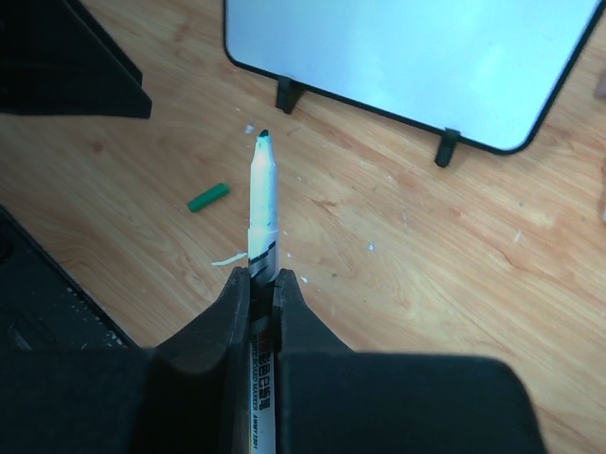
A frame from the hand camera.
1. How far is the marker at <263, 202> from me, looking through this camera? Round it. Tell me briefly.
Estimated at 13 centimeters.
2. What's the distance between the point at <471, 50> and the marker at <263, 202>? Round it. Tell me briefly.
Somewhere around 25 centimeters.
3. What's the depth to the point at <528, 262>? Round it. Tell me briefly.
It's 33 centimeters away.
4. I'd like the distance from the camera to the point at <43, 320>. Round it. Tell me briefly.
Maybe 37 centimeters.
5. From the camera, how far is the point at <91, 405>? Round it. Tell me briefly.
3 centimeters or so.
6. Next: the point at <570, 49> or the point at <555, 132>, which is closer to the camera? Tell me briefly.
The point at <570, 49> is the nearer one.
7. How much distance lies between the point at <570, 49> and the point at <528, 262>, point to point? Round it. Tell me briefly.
My estimate is 15 centimeters.
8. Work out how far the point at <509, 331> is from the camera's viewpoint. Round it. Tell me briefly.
Looks like 31 centimeters.
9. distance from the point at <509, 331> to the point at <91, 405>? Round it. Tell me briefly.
Somewhere around 34 centimeters.
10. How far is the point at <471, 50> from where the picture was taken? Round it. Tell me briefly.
30 centimeters.
